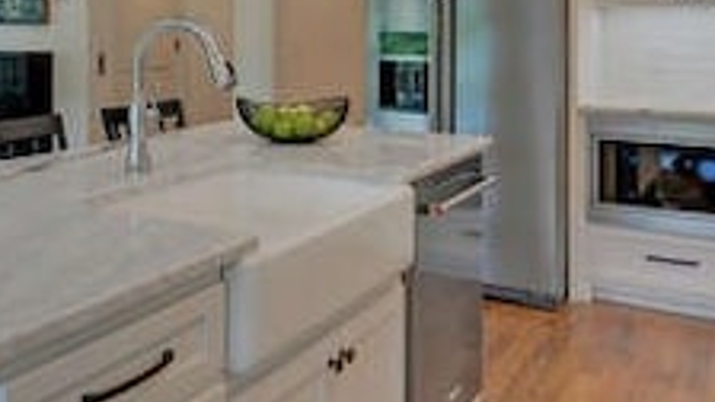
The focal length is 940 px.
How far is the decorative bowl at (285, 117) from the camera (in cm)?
301.4
